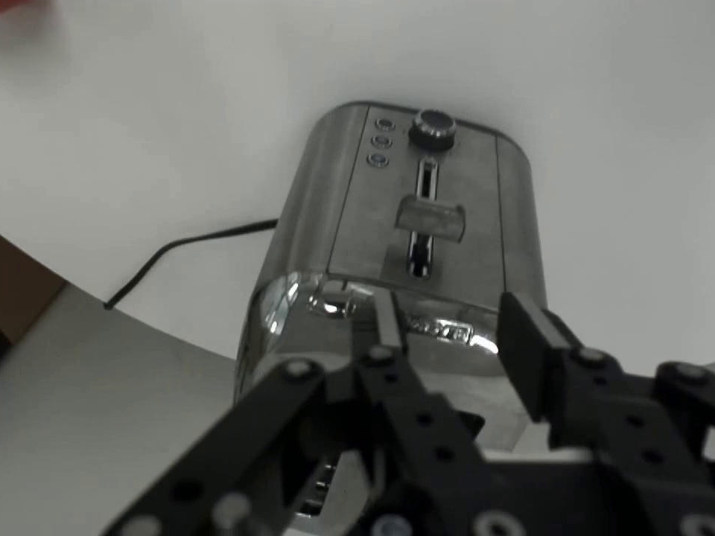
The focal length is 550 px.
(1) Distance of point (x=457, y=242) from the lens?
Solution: Approximately 244 millimeters.
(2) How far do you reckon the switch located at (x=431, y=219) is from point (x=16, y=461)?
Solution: Approximately 769 millimeters.
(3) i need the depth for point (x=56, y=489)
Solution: Approximately 710 millimeters.
